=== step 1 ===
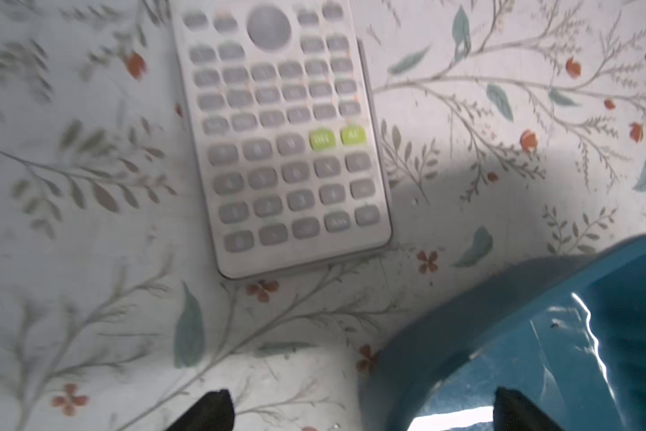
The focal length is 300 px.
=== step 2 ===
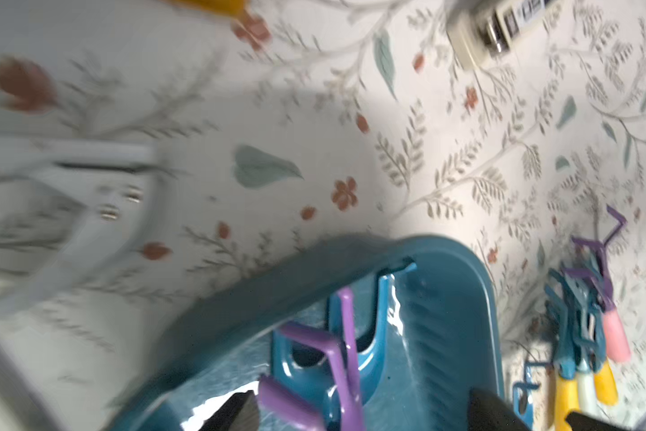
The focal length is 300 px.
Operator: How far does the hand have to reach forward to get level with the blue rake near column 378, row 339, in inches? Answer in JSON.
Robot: {"value_in": 3.1}
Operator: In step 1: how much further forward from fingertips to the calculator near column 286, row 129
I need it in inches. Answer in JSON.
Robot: {"value_in": 2.8}
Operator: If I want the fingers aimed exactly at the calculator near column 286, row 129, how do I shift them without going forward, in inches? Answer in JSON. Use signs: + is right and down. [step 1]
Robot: {"right_in": -1.2, "down_in": -2.6}
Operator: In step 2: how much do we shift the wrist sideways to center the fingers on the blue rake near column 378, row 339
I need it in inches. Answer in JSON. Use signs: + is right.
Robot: {"right_in": 0.5}
